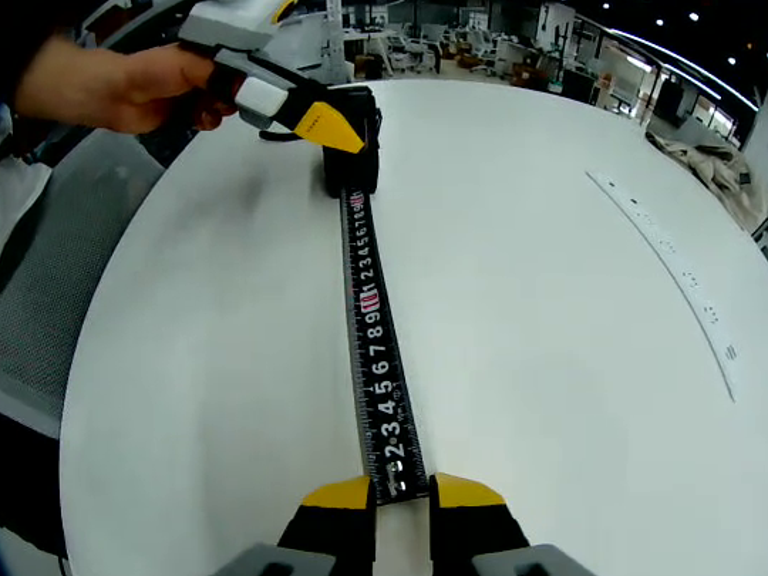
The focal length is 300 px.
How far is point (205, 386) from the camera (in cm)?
14.9
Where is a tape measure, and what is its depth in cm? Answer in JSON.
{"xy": [394, 462], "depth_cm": 11.6}
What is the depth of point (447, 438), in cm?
13.9
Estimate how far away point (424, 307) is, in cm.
17.6
